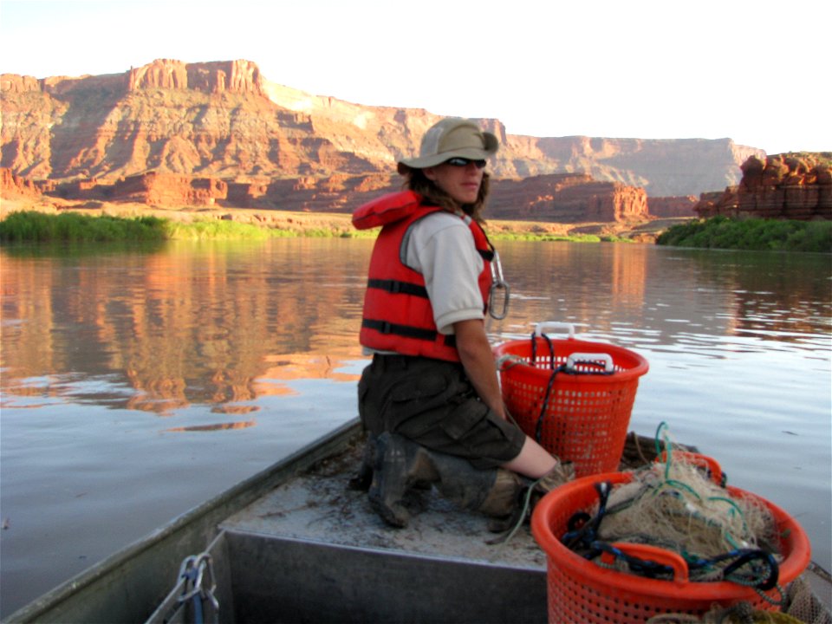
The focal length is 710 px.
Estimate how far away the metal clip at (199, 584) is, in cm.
231.2
